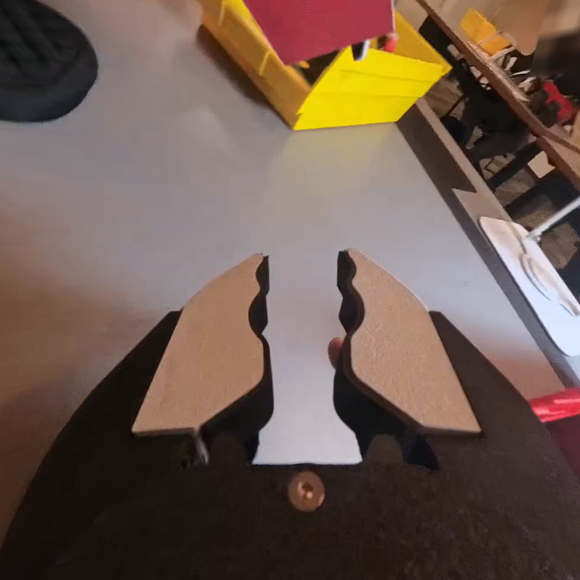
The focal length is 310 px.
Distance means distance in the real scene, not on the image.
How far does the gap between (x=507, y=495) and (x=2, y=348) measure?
0.188 meters

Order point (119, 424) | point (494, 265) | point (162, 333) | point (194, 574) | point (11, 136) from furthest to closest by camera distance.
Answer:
1. point (494, 265)
2. point (11, 136)
3. point (162, 333)
4. point (119, 424)
5. point (194, 574)

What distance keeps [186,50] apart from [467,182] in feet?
1.565

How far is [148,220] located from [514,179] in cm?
430.8

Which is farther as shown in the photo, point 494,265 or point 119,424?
point 494,265

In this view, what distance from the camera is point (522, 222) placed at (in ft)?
8.589

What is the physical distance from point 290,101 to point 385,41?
16.9cm

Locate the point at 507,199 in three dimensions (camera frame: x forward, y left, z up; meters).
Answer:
(2.895, -2.176, 0.921)

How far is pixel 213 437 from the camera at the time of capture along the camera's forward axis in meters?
0.066

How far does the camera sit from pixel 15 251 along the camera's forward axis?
6.41 inches

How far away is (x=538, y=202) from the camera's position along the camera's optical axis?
1.767 metres

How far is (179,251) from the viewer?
8.03 inches

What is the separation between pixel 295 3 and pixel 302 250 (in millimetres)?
156

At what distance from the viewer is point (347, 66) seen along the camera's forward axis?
0.283 metres

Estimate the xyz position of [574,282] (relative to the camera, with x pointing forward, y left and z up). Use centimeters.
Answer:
(172.2, -168.9, 5.2)

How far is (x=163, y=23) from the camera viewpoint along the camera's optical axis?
0.323 meters

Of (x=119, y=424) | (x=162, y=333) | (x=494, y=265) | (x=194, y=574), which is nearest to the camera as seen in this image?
(x=194, y=574)

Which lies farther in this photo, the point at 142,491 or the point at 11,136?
the point at 11,136

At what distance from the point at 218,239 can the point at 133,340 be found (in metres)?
0.090

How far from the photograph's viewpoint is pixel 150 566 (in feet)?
0.147

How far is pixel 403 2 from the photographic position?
4.467 meters

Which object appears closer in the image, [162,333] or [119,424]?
[119,424]

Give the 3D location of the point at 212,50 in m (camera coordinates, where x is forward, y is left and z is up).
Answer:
(0.342, 0.088, 0.276)
